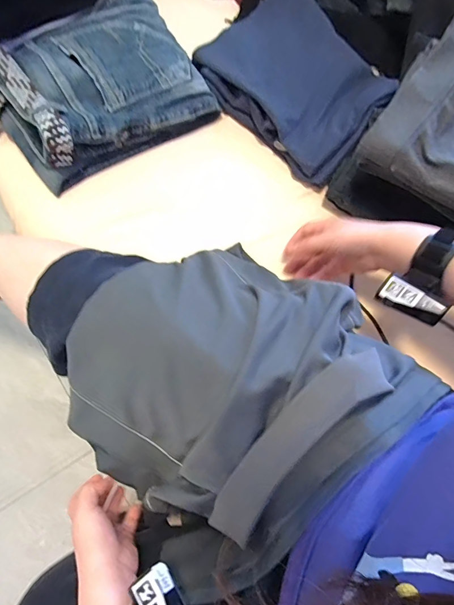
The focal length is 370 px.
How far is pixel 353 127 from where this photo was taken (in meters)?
0.620

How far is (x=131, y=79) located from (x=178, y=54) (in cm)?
10.4

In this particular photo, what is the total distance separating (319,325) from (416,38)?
46.8 centimetres

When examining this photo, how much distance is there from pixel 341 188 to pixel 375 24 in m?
0.340

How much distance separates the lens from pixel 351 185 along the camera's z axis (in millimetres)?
562

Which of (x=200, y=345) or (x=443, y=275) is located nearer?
(x=200, y=345)

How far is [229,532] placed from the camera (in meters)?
0.336

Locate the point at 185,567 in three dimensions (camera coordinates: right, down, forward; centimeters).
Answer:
(-4.5, 28.8, 37.6)

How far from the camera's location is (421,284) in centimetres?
43.6

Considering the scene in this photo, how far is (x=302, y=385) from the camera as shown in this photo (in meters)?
0.332

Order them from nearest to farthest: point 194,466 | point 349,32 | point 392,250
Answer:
point 194,466 → point 392,250 → point 349,32

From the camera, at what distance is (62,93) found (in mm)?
562

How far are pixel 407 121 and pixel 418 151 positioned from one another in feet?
0.129

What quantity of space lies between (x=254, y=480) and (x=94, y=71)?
61.0cm

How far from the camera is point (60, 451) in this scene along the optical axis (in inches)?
33.90

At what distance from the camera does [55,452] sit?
33.80 inches

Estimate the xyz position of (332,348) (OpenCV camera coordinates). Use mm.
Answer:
(96, 44, 347)

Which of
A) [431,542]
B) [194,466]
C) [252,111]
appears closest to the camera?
[431,542]

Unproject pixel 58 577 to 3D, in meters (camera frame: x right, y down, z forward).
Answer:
(-0.211, 0.345, 0.421)

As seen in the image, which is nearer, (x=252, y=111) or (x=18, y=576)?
(x=252, y=111)

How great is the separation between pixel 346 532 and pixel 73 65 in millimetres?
688

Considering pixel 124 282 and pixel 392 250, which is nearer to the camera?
pixel 124 282

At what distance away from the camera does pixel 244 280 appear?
1.543 ft
